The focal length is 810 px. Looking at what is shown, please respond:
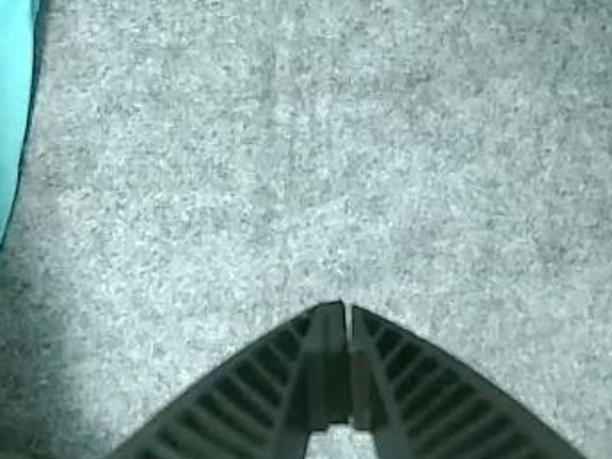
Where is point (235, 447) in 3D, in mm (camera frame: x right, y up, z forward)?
(-8, -26, 100)

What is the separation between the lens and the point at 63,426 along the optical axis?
238 mm

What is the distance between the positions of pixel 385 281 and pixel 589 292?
53mm

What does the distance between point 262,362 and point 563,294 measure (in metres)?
0.11

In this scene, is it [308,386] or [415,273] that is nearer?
[308,386]

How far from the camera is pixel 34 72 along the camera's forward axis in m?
0.21

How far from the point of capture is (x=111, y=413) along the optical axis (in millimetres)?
235

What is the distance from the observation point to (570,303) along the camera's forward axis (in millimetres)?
207

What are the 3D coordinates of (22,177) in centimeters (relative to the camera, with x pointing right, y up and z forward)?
(-7.5, 1.4, 22.2)

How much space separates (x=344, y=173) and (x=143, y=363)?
78 mm

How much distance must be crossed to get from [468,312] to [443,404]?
0.11m

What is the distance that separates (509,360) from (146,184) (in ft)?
0.35

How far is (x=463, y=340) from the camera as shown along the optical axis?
21.6 centimetres

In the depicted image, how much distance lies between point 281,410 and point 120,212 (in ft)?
0.42

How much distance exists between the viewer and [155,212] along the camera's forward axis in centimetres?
22.2

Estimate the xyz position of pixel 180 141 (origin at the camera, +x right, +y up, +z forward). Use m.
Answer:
(-0.033, 0.023, 0.216)

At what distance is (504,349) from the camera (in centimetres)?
21.1

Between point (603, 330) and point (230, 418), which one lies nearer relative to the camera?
point (230, 418)

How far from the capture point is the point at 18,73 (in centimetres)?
21.1

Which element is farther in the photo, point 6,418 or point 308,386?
point 6,418

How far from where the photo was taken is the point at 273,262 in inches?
8.56
